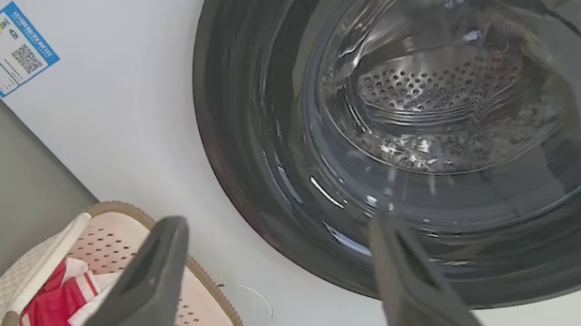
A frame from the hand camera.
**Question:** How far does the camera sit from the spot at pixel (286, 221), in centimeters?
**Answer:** 51.1 centimeters

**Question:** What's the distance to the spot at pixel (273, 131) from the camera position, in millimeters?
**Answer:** 459 millimeters

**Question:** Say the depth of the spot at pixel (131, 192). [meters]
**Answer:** 0.571 meters

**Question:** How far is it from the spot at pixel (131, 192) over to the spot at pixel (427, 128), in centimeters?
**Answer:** 35.9 centimeters

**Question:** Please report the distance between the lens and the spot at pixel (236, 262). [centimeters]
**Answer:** 62.7 centimeters

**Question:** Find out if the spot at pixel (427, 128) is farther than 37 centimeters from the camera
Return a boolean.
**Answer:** true

